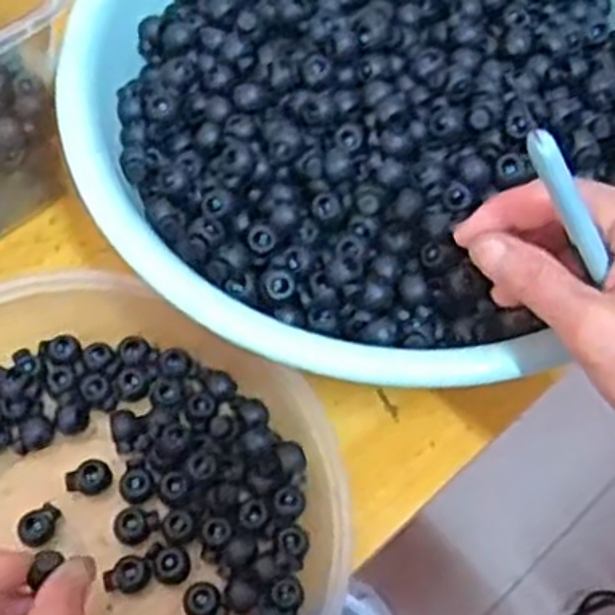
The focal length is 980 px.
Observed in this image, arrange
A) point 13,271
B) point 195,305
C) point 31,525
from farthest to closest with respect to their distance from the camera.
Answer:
point 13,271 → point 31,525 → point 195,305

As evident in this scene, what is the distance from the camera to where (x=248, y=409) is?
457mm

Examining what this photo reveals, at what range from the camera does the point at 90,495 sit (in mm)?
444

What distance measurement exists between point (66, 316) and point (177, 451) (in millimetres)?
95

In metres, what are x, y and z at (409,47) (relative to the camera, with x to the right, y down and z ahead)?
(0.048, -0.123, 0.458)

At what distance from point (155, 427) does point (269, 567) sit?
0.08 metres

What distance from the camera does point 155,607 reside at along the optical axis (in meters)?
0.42

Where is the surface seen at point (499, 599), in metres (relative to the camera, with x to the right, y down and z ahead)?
(0.184, 0.278, 0.941)

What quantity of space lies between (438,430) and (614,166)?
0.15 metres

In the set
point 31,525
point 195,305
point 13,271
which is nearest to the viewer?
point 195,305

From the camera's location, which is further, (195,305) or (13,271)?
(13,271)

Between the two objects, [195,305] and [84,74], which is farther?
[84,74]

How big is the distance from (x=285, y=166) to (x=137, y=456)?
0.484 feet

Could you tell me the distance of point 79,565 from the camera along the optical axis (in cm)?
37.5

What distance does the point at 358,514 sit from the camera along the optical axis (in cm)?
46.4

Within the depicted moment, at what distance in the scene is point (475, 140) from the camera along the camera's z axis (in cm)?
43.6

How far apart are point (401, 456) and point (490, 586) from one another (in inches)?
20.92

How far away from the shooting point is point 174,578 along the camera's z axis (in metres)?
0.42

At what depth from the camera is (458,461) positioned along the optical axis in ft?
1.54

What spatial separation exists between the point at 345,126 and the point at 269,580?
7.95 inches

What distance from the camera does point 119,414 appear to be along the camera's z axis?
453 millimetres

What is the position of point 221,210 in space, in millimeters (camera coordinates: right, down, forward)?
(-38, -43, 429)
